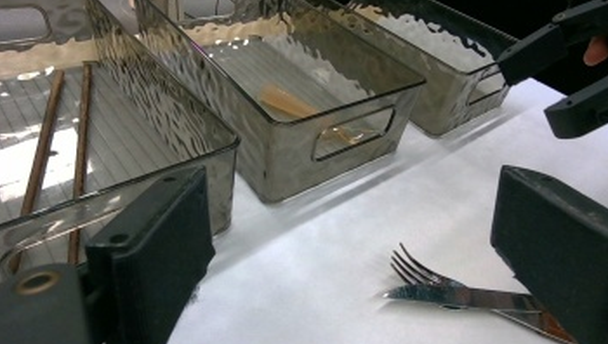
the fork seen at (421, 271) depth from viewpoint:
256 mm
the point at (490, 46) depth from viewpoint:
442 mm
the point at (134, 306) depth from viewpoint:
70 mm
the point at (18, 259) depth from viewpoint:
218 mm
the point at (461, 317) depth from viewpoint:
237 mm
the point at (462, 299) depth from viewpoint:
239 mm
